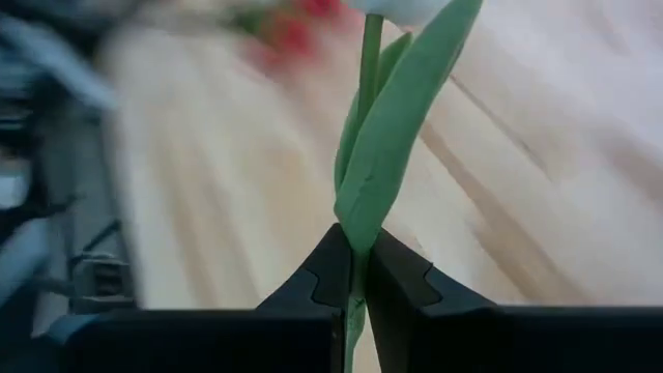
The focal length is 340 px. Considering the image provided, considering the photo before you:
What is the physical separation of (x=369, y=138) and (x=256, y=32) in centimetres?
34.2

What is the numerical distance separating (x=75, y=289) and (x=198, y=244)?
120mm

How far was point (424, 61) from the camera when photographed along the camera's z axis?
8.6 cm

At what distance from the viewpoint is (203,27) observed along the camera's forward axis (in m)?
0.441

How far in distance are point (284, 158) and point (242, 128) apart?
0.070m

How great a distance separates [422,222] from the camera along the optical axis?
0.750ft

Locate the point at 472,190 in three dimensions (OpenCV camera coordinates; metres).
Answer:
(0.093, 0.005, 0.218)

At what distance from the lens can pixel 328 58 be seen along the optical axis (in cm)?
31.4

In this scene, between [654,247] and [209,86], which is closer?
[654,247]

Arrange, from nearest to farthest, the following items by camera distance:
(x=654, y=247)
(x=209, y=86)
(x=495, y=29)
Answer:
(x=654, y=247) → (x=495, y=29) → (x=209, y=86)

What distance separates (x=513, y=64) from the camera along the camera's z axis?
0.749 ft

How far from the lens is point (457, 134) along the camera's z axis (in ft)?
0.768

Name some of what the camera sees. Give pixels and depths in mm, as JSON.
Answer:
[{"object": "long leaf", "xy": [399, 135], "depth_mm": 89}]

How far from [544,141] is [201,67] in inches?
14.84

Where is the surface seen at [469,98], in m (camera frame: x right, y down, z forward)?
(0.099, -0.059, 0.237)

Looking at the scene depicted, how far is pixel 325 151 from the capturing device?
0.285 meters

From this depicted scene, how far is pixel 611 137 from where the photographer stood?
0.620 feet

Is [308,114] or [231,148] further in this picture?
[231,148]
